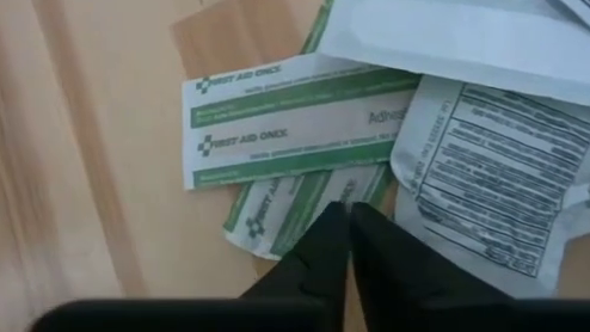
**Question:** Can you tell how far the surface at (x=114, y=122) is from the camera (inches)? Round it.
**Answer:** I'd estimate 3 inches.

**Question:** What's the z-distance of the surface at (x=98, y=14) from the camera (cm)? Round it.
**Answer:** Roughly 8 centimetres.

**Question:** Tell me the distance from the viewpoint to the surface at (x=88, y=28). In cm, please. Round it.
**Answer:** Looks like 8 centimetres.

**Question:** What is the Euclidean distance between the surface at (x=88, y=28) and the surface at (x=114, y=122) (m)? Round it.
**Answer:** Somewhere around 0.02 metres.

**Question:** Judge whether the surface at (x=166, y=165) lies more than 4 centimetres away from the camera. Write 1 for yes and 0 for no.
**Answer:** 1

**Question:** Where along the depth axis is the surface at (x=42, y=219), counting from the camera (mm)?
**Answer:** Estimated at 86 millimetres.

